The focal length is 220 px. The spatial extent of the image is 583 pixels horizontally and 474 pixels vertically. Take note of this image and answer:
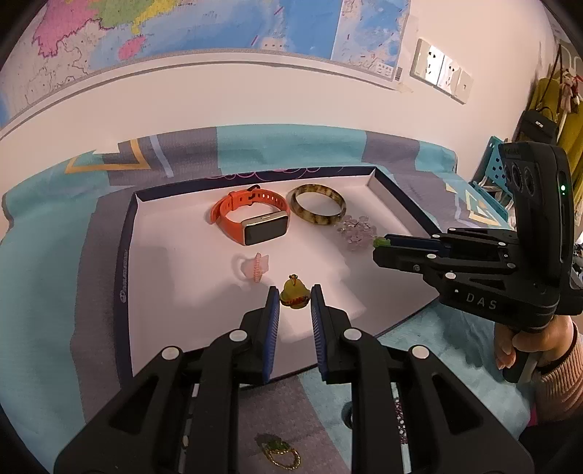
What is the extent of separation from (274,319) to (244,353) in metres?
0.025

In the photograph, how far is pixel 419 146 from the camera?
42.5 cm

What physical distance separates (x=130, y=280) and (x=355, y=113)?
1.298 ft

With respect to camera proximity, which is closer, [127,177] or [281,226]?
[281,226]

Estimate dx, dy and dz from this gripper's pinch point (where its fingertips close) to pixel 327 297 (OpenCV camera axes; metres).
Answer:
(0.027, 0.014, 0.040)

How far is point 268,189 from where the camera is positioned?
0.785ft

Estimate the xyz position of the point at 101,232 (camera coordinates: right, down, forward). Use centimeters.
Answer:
(-20.0, -0.3, 17.0)

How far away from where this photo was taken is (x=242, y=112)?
0.904 ft

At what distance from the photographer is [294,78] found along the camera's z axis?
10.39 inches

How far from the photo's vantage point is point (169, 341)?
123 mm

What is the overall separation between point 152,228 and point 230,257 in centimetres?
8.8

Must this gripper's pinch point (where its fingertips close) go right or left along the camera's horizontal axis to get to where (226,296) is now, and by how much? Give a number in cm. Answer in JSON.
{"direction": "left", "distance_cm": 4.9}

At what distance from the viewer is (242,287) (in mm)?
165

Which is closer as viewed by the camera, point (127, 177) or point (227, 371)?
point (227, 371)

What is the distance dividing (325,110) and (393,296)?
29.2 cm

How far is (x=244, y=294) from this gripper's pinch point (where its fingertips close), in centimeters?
4.8

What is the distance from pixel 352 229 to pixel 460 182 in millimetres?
423

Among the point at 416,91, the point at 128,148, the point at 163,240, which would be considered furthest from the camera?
the point at 416,91

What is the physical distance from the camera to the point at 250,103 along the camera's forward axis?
0.270m

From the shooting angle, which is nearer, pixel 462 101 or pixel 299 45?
pixel 299 45

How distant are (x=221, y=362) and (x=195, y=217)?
17.0 cm

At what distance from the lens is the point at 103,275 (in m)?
0.141

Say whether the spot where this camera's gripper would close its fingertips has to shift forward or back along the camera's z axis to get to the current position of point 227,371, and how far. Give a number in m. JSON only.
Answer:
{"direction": "back", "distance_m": 0.070}

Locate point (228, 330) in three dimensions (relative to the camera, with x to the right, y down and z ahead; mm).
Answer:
(-44, 65, 139)

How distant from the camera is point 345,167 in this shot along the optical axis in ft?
0.875

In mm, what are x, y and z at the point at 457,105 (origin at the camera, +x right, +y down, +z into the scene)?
(428, -338, 389)

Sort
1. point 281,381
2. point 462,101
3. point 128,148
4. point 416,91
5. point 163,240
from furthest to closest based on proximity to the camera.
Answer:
point 462,101, point 416,91, point 128,148, point 163,240, point 281,381
